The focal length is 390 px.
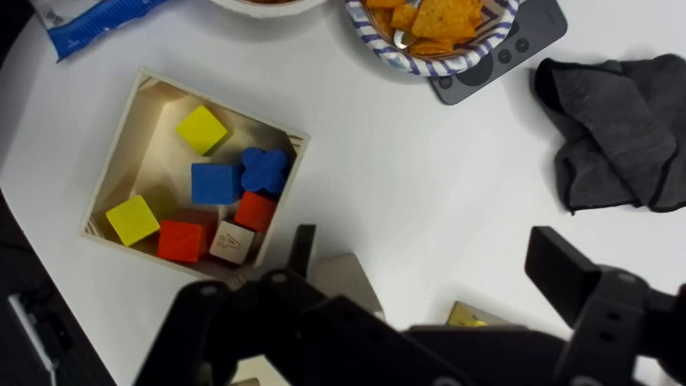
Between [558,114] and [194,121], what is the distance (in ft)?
1.090

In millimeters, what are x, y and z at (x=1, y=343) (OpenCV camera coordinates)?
(-929, 403, 1063)

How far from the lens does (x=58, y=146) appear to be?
13.26 inches

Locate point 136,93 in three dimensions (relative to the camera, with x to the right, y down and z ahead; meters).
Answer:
(-0.151, -0.074, 0.285)

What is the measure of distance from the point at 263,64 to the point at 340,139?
0.095 metres

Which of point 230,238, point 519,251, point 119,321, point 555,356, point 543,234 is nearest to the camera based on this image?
point 555,356

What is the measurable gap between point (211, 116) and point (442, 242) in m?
0.239

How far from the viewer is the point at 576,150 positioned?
36.3 centimetres

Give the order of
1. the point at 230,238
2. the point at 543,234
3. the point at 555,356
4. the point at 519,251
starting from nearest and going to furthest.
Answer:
the point at 555,356 < the point at 543,234 < the point at 230,238 < the point at 519,251

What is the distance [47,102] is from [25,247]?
95.4 cm

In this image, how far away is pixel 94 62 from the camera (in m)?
0.333

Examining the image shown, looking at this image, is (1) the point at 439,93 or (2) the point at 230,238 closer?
(2) the point at 230,238

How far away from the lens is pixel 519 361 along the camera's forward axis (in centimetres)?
8.5

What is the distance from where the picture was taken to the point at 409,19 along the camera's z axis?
1.089ft

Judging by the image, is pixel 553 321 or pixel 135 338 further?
pixel 553 321

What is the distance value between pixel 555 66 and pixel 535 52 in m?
0.045

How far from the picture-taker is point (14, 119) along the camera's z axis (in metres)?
0.331

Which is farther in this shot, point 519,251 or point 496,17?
point 519,251

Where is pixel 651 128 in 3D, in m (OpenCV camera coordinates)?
(0.261, -0.057, 0.336)

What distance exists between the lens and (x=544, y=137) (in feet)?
1.251

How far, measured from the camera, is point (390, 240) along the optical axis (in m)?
0.376

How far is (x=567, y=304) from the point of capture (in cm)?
13.1

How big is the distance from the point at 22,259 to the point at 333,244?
1.091 metres
